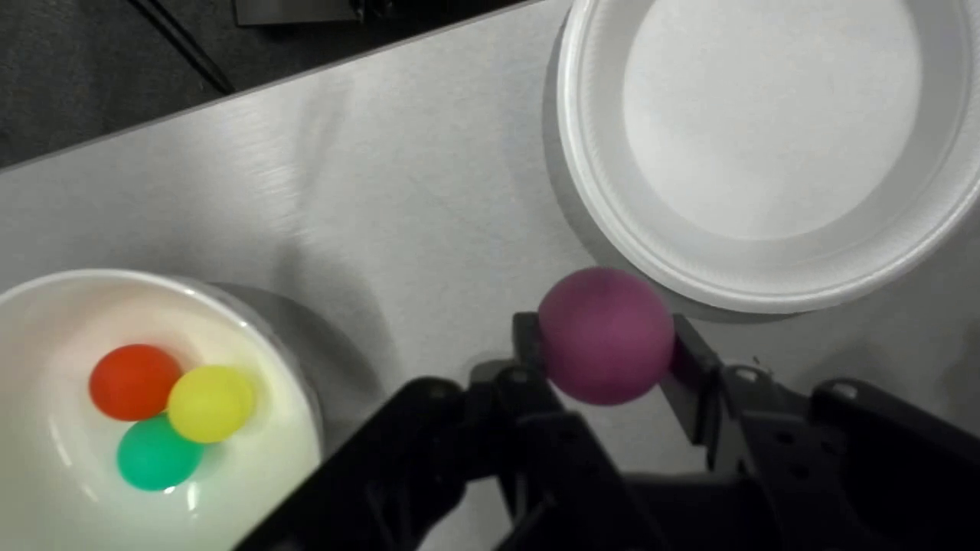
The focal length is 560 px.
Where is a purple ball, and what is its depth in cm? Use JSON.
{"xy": [605, 337], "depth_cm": 14.6}
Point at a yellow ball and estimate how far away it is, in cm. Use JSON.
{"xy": [210, 402], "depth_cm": 28.9}
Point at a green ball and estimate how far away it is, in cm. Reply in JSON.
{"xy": [159, 454], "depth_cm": 29.3}
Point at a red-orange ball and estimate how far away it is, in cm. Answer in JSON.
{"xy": [136, 382], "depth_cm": 28.9}
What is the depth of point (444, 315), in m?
0.32
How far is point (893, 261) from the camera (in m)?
0.29
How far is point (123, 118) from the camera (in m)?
1.07
